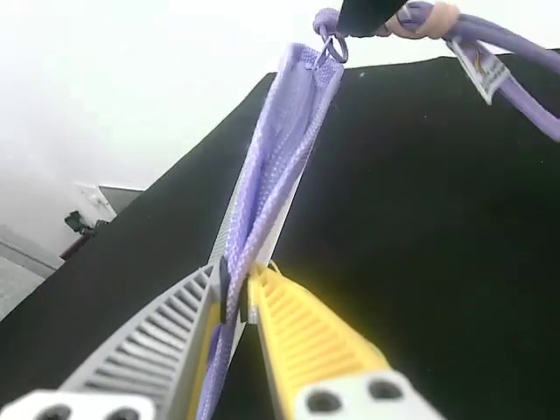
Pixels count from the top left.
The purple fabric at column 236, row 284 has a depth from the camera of 12.1 centimeters.
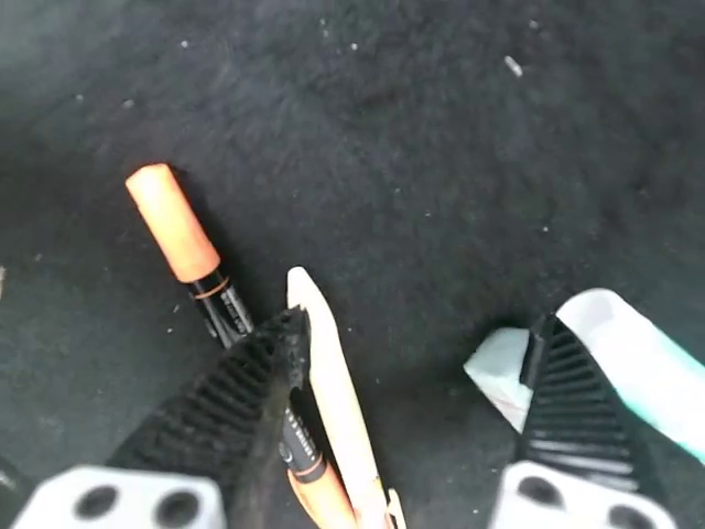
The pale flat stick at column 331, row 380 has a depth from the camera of 13.7 centimeters.
